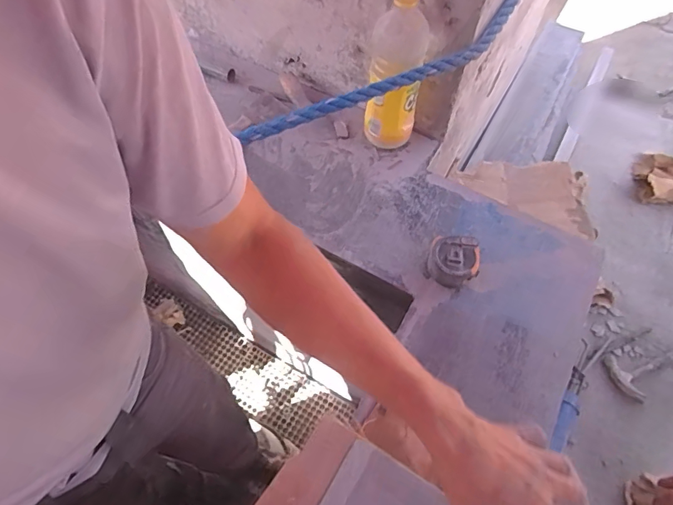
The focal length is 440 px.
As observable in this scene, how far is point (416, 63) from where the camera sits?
0.63 meters

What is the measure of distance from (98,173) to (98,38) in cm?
6.5

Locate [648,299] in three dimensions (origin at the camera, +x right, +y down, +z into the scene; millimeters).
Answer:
(805, 121, 1129)

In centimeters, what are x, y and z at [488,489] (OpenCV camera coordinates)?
(12.1, 18.8, 34.8)

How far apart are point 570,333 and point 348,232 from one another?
344 mm

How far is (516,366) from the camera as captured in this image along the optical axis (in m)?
0.57

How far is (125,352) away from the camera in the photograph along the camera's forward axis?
40.4 centimetres

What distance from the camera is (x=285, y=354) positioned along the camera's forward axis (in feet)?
5.76

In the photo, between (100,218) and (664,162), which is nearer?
(100,218)

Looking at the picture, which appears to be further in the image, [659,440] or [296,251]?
[659,440]

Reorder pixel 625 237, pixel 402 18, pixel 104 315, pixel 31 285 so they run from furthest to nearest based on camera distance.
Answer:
pixel 625 237 → pixel 402 18 → pixel 104 315 → pixel 31 285

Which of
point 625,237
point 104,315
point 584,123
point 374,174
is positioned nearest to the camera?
point 104,315

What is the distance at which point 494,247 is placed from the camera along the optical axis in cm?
68.1

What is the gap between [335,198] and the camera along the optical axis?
721 millimetres

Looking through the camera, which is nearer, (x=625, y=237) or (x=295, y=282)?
(x=295, y=282)

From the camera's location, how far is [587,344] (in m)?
1.01

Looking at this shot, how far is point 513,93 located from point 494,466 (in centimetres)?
135.1

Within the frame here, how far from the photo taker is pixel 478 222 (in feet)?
2.30

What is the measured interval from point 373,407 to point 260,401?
1.24 meters

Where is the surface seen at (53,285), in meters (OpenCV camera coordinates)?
(-0.151, 0.017, 0.233)

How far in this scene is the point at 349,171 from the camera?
0.75 meters

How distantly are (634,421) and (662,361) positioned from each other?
171 millimetres

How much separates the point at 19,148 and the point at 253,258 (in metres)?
0.19
